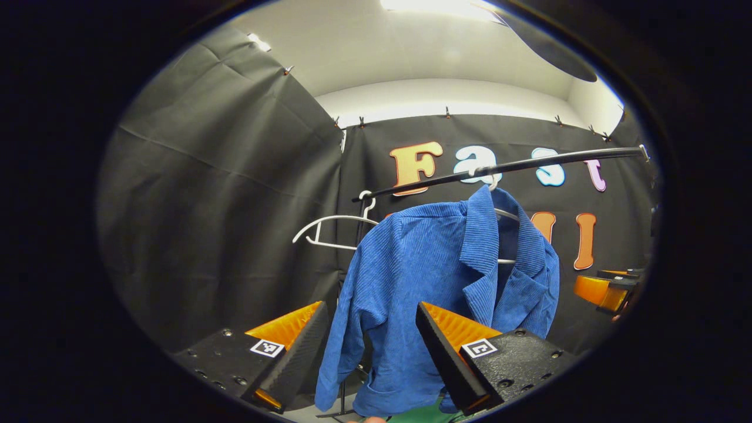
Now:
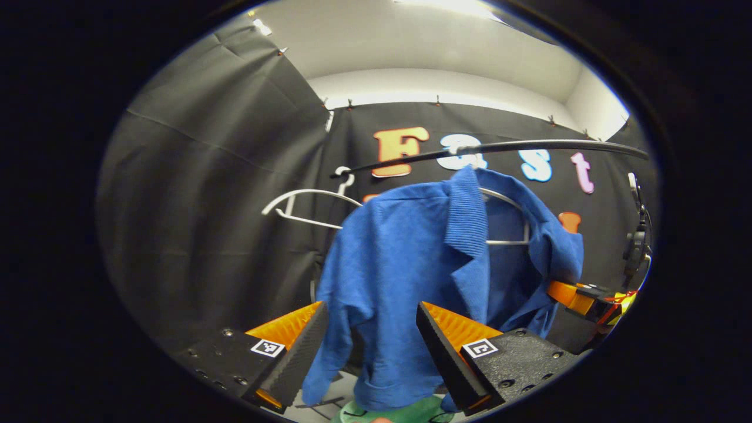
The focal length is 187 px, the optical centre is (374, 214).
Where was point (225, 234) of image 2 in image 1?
[252, 258]
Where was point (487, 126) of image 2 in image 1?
[498, 135]
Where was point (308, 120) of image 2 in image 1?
[323, 141]
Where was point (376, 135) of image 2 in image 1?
[391, 153]
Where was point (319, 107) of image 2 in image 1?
[332, 126]
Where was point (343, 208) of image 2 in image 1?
[365, 228]
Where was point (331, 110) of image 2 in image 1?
[344, 129]
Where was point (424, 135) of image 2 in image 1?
[438, 150]
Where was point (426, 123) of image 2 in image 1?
[439, 136]
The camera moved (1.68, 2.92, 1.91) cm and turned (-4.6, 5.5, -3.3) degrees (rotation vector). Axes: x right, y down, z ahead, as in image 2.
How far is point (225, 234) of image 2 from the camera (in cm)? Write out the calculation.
In image 1: (252, 258)
Lens distortion: too large to triangulate
Estimated depth ≈ 46.5 cm
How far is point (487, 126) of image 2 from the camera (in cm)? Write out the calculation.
In image 1: (498, 135)
Lens distortion: too large to triangulate
Estimated depth ≈ 77.6 cm
